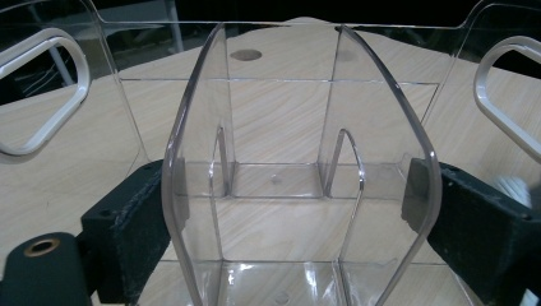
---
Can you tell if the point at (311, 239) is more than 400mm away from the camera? no
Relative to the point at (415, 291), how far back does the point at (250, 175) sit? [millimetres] 74
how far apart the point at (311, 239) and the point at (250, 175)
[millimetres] 76
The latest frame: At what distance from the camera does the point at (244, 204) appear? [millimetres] 223
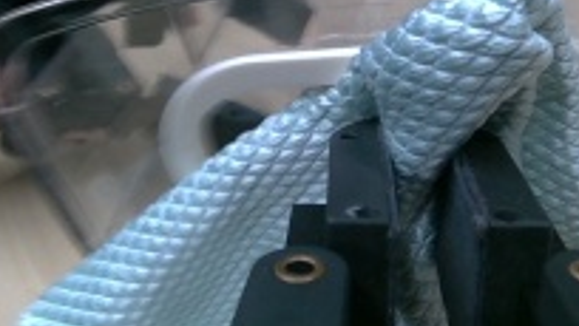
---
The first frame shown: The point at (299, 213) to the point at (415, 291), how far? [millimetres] 90
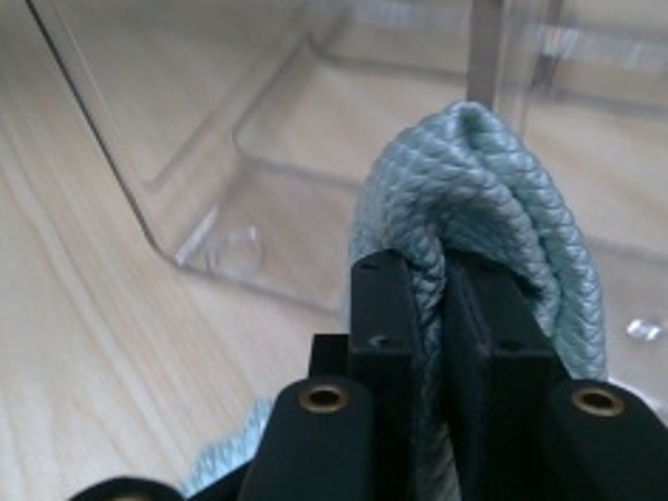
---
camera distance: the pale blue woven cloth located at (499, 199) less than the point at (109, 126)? yes
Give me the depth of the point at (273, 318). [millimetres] 151
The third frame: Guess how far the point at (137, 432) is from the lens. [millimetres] 135
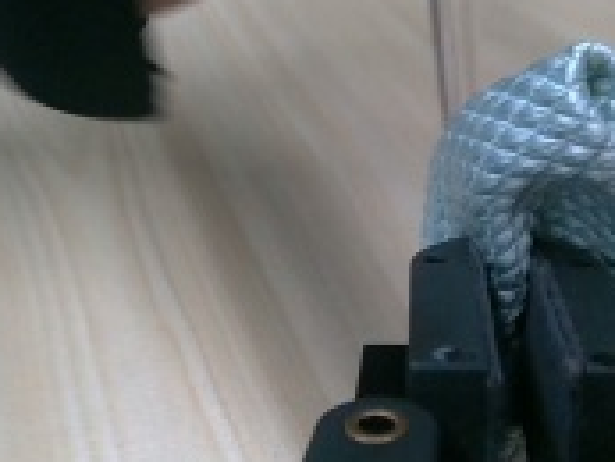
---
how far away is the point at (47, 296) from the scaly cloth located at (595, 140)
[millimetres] 168
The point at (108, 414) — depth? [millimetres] 186
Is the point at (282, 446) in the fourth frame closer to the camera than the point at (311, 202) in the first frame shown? yes
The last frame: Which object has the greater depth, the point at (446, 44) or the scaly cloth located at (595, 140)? point at (446, 44)
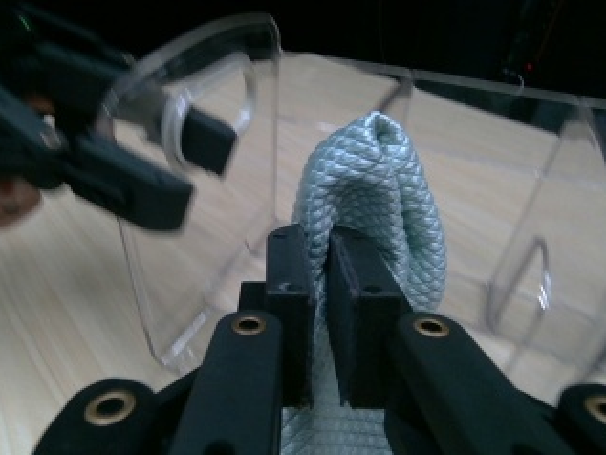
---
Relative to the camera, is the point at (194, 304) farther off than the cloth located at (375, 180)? yes
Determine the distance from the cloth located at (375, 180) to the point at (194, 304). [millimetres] 186
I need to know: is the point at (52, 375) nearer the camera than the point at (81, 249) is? yes
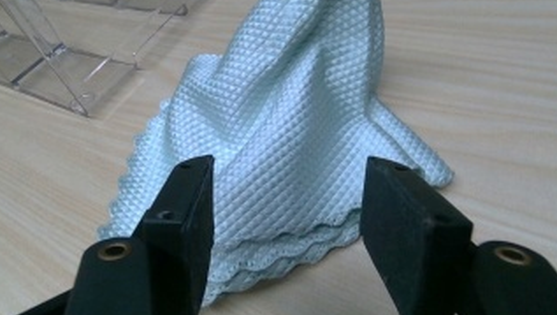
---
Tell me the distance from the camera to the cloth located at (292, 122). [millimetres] 143
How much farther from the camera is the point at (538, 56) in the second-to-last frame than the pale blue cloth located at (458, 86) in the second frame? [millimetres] 1769
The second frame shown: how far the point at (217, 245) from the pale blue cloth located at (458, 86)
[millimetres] 50
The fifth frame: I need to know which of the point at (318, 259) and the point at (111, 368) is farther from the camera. point at (111, 368)
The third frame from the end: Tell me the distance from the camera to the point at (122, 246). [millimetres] 226
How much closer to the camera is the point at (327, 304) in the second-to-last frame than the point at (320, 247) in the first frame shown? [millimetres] 101
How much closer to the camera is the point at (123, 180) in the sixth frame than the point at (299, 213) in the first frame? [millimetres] 44
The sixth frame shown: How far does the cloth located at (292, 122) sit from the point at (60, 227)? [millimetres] 118
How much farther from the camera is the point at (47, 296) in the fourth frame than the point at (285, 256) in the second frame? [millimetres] 147
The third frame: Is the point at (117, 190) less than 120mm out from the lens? no
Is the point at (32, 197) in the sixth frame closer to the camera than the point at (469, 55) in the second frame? no
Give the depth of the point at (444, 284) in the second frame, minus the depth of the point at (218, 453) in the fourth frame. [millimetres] -83
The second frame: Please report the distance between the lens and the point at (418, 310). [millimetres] 92
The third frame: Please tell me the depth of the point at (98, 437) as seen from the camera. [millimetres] 135
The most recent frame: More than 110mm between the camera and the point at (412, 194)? no
